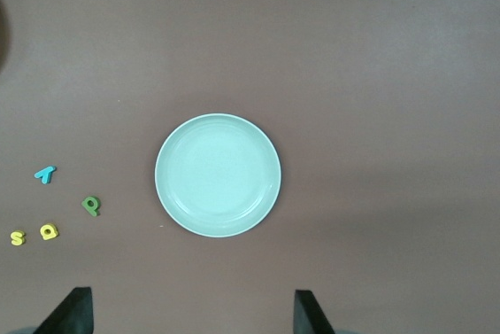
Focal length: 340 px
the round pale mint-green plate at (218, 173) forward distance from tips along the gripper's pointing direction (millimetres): 399
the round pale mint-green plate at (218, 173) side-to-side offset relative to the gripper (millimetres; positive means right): 13
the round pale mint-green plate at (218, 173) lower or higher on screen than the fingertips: higher
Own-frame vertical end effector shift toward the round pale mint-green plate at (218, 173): up
